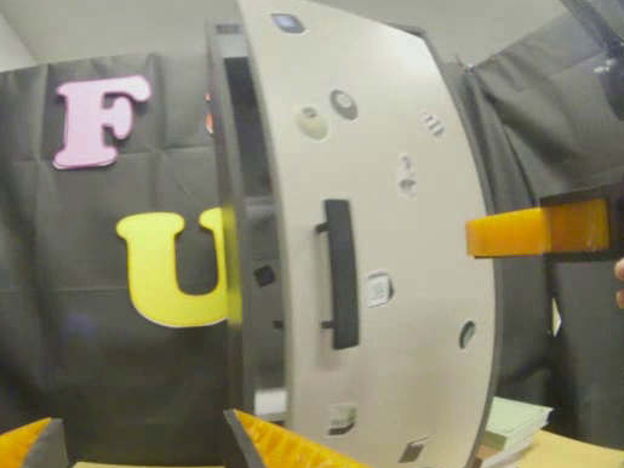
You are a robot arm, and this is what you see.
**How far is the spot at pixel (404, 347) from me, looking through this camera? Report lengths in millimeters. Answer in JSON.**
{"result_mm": 416}

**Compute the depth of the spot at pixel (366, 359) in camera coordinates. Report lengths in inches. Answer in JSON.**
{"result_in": 15.3}

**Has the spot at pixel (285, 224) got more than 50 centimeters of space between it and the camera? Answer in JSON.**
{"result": false}

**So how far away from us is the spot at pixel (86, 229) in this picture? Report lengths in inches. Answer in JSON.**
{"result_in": 31.9}

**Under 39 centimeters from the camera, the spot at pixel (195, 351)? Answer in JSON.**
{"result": false}

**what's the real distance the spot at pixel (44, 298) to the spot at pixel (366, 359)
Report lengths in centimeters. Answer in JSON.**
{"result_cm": 75.0}

